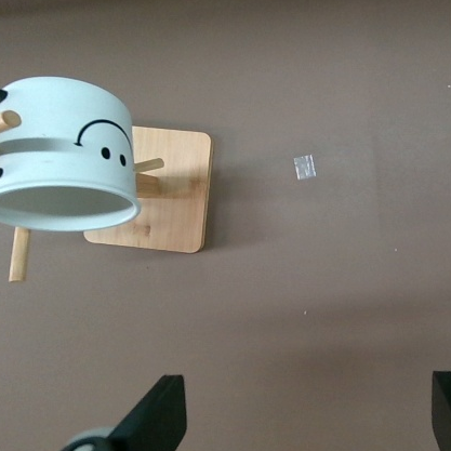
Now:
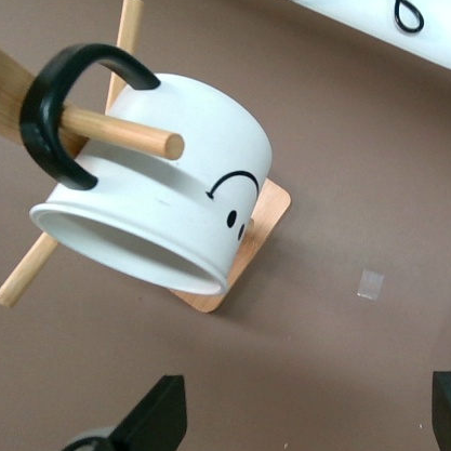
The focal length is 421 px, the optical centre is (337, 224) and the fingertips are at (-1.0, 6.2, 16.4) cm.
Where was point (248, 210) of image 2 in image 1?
[119, 144]
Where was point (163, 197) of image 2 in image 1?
[46, 158]
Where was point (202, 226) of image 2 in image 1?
[84, 164]
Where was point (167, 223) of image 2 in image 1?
[57, 172]
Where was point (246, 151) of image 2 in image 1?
[91, 107]
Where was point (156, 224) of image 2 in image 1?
[50, 175]
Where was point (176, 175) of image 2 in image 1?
[46, 142]
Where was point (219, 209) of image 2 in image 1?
[91, 150]
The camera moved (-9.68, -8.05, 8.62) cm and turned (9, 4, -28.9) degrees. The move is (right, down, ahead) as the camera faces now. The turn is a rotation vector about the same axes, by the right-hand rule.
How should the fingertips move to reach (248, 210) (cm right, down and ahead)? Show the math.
In image 1: (119, 144)
Lens distortion: small
Without the rotation = (119, 144) rotated by (-9, -4, 28.9) degrees = (141, 105)
Parallax in x = 141 - 248 = -107 px
Pixels from centre = 141 - 337 = -196 px
Depth = (focal length * move right - pixels from centre * move ahead) / parallax = (421 * (-9.68) - (-196) * 8.62) / (-107) = (-4075.28 - (-1689.52)) / (-107) = -2385.76 / (-107) = 22.3 cm
Right of the camera = (x - centre x) * depth / focal length = (248 - 337) * 22.3 / 421 = -4.7 cm
Down from the camera = (y - centre y) * depth / focal length = (210 - 224) * 22.3 / 421 = -0.7 cm
Offset = (right, down, depth) - fingertips = (-4.7, -0.7, 22.3) - (-1.0, 6.2, 16.4) = (-3.7, -6.9, 5.9) cm
Between the fingers? no
